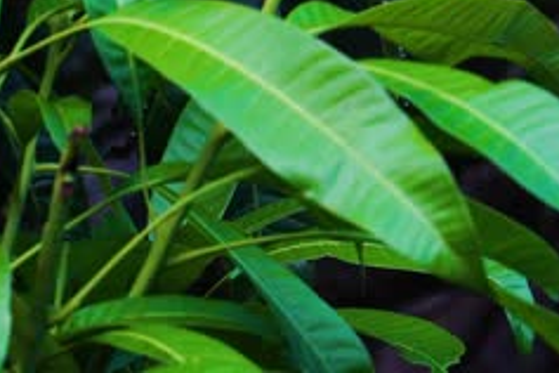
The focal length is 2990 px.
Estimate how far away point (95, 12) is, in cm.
157.1
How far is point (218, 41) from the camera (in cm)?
149.1
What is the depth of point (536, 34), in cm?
167.1
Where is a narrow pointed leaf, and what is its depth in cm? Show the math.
Position in the image: (307, 121)
Opposite edges: (142, 3), (477, 253)
Apparent size = √((477 − 142)² + (253 − 3)²) = 418 px
True size ≈ 20.3 cm
Distance from the camera = focal length × true size ÷ apparent size = 2990 × 20.3 ÷ 418 = 145.2 cm
